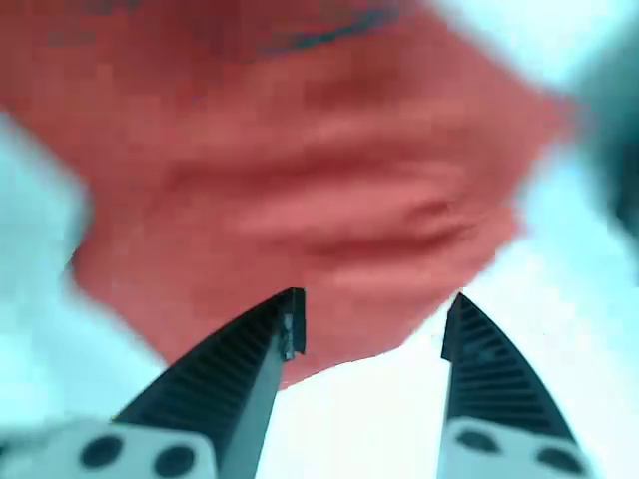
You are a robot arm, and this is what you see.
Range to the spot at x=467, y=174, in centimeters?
about 18 cm

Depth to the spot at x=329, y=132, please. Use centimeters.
about 17 cm

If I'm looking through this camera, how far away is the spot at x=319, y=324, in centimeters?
about 21 cm

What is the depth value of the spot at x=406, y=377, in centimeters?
about 22 cm

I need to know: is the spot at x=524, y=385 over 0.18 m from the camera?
no

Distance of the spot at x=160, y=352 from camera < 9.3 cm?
no

